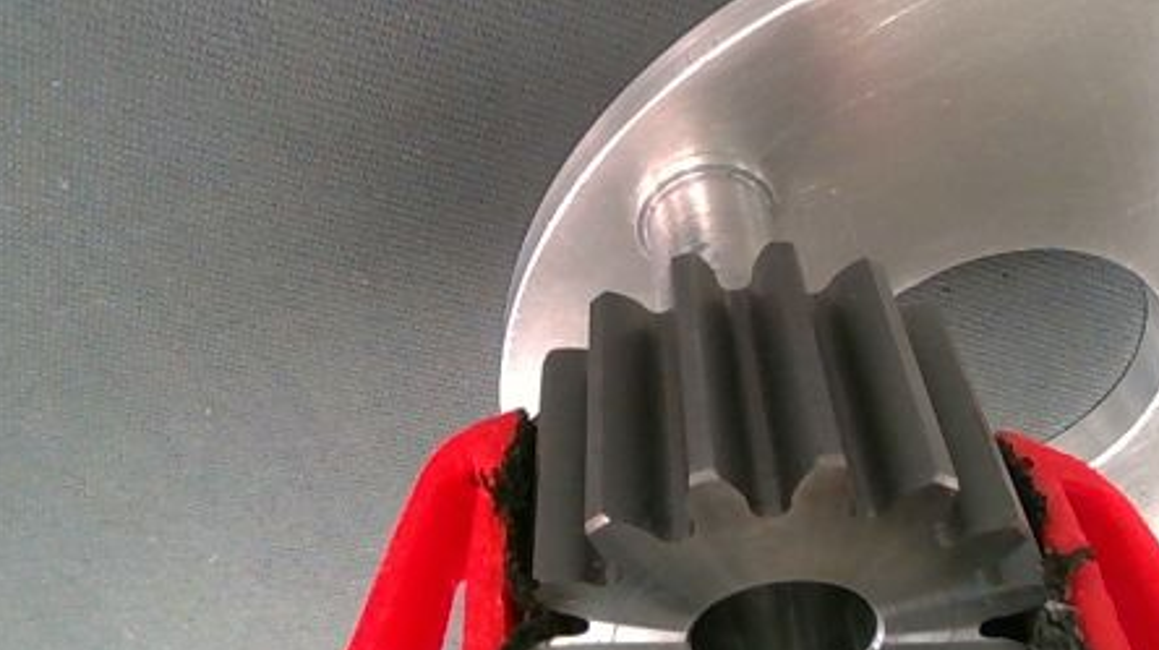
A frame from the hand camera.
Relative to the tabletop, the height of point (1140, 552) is 2.4 in.
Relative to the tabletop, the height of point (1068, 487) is 2.1 in.
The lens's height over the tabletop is 4.1 in.
